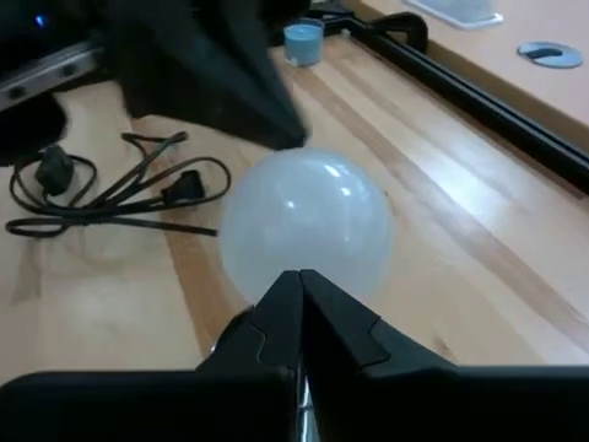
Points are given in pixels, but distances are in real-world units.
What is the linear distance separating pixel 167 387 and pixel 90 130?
43.4 cm

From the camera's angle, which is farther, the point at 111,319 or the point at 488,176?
the point at 488,176

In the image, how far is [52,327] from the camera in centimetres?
24.8

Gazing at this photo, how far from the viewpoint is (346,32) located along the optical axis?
57.0 centimetres

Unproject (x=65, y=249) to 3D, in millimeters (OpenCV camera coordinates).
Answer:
(-174, 22, 292)

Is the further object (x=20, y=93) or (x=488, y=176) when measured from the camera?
(x=488, y=176)

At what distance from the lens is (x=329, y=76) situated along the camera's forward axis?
48.7 cm

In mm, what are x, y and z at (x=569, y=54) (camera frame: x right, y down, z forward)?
(345, -209, 517)

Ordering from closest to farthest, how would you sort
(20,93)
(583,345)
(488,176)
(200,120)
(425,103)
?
(20,93), (200,120), (583,345), (488,176), (425,103)

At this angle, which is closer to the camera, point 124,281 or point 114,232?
point 124,281

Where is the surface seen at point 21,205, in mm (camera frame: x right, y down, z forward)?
(-215, -12, 298)

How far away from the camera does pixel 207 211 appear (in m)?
0.322

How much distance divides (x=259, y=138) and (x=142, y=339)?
158 millimetres

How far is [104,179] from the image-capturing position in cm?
34.8

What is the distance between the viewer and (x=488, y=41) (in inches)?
21.52

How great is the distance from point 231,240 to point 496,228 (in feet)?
0.816

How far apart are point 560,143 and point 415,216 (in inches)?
6.37

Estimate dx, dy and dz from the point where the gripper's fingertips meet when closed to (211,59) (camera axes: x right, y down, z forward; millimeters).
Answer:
(-35, -80, 41)

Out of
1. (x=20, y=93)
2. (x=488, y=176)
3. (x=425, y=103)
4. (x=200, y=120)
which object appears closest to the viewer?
(x=20, y=93)

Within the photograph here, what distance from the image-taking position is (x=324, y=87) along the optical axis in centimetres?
46.8

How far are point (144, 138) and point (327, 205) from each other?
310 mm

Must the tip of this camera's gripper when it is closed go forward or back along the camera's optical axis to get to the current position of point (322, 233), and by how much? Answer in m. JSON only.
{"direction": "forward", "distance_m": 0.024}

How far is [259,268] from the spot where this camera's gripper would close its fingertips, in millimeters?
34

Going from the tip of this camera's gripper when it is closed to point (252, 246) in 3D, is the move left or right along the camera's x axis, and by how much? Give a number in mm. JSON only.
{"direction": "left", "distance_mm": 18}

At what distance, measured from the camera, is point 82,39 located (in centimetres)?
14.8

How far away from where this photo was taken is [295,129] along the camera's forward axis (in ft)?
0.509

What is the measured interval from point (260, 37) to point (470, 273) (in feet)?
0.714
